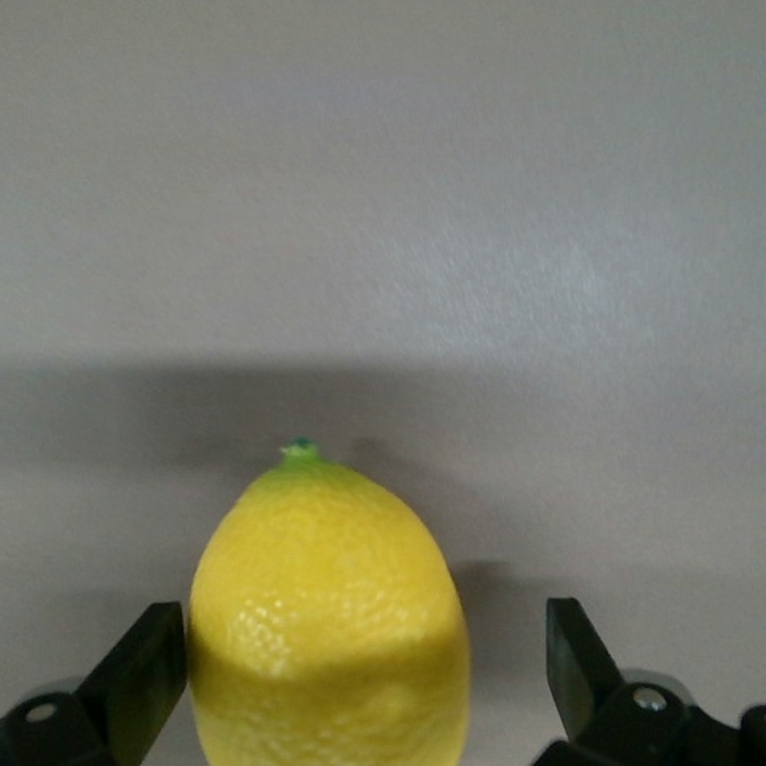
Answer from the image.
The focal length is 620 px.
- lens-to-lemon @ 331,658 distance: 12.3 cm
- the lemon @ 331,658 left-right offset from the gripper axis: 0.5 cm to the left
